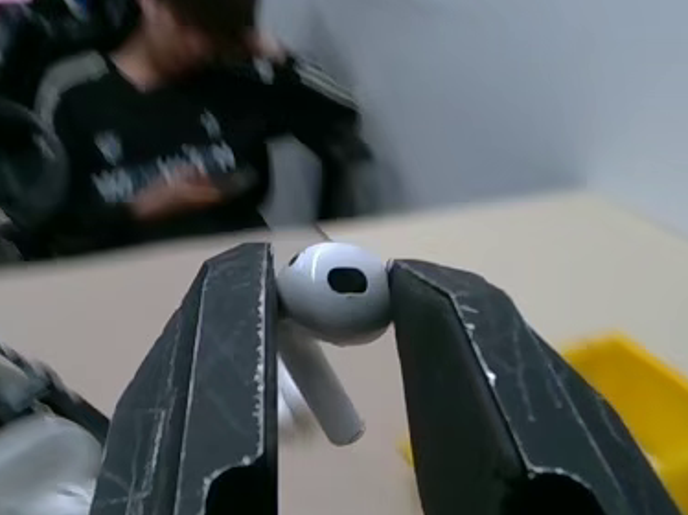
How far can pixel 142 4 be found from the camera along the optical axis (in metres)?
1.21

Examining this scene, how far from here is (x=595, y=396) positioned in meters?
0.07

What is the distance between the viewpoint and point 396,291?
0.10 meters

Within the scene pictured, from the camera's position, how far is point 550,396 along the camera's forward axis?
6.8 centimetres

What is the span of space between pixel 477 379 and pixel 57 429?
0.463 ft

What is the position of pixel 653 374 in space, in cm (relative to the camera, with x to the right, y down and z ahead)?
(19.4, 7.3, 47.6)

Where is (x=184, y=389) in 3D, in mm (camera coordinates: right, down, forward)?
(-14, 12, 65)

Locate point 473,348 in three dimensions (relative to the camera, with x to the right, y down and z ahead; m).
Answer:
(0.012, 0.009, 0.072)

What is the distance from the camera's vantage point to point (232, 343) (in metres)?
0.07

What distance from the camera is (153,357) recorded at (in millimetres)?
70

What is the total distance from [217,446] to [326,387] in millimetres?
63

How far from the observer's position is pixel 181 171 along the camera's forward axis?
1259 millimetres

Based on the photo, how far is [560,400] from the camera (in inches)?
2.68

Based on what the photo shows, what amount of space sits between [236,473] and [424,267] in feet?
0.14

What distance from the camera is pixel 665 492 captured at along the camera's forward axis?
6.4 centimetres

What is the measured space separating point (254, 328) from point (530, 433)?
2.7 centimetres
